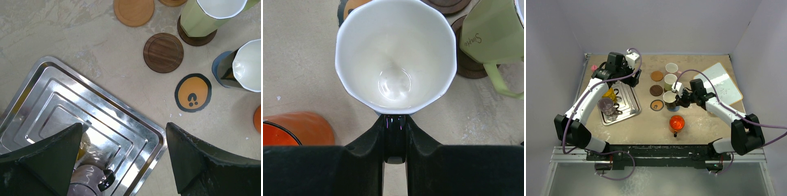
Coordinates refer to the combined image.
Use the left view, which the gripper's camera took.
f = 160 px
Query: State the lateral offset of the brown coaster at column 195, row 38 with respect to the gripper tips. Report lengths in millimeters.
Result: right: 151 millimeters
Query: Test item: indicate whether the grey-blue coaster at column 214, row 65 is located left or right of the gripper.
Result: right
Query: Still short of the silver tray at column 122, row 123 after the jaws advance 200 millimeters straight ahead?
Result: no
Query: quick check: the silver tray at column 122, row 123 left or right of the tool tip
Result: left
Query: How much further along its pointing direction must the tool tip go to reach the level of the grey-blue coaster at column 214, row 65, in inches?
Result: 8.4 inches
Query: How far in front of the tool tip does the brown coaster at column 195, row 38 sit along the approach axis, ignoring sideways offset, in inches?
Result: 10.0 inches
